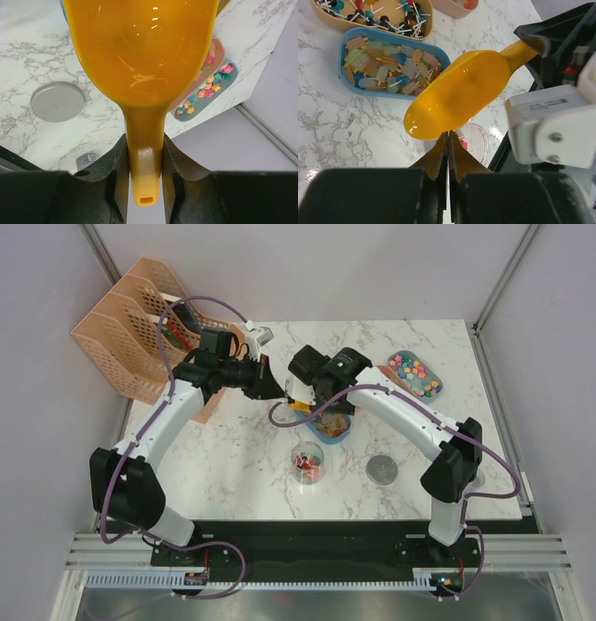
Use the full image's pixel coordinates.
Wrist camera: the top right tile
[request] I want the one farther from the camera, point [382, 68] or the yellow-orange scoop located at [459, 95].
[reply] point [382, 68]
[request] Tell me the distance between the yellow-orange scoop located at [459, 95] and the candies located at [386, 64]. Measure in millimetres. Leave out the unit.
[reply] 185
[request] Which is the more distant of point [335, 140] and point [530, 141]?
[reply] point [335, 140]
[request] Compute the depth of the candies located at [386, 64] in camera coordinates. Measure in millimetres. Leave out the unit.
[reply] 321
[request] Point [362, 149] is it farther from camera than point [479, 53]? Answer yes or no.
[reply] Yes
